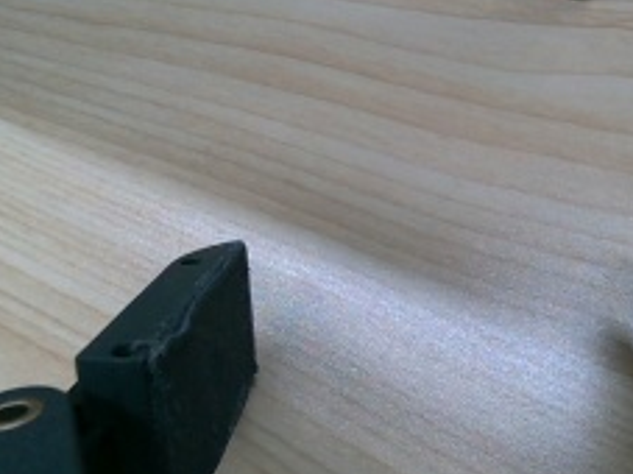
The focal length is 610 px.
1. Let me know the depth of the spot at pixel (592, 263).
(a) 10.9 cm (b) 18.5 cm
(a)
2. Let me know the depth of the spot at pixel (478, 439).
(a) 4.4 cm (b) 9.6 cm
(b)
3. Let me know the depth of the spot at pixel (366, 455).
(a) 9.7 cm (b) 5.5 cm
(a)
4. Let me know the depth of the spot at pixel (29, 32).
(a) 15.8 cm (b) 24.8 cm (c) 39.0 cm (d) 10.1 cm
(a)
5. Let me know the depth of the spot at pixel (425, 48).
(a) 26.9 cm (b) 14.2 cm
(b)
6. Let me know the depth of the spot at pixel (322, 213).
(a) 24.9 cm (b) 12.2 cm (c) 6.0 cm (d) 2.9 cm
(b)
